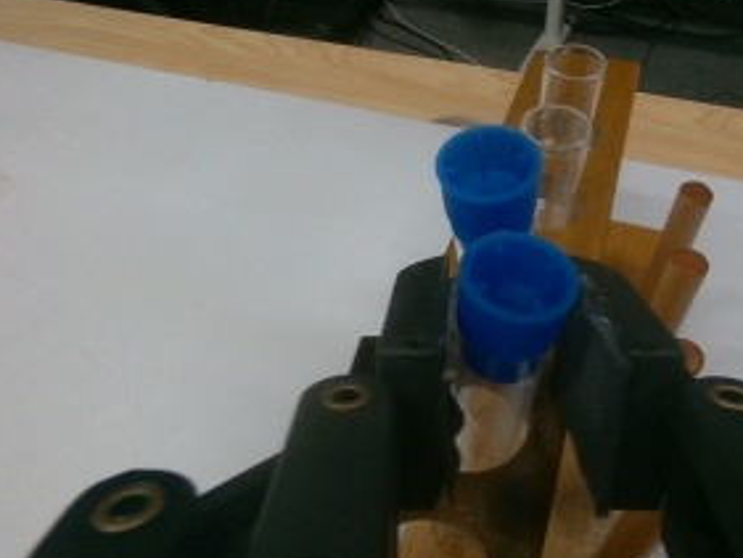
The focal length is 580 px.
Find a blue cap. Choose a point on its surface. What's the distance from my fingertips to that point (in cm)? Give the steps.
Where the fingertips would meet: pixel (494, 310), depth ≈ 11.2 cm
Blue cap: pixel (490, 159), depth ≈ 7.9 cm
Forward = object depth − fingertip depth = 7.9 − 11.2 = -3.3 cm
Right of the fingertips ≈ -0.3 cm
Down from the fingertips ≈ -2.3 cm
Total distance = √(forward² + right² + down²) = √((-3.3)² + (-0.3)² + (-2.3)²) = 4.0 cm
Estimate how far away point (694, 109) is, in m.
0.350
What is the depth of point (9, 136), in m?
0.315
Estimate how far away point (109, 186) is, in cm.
28.5
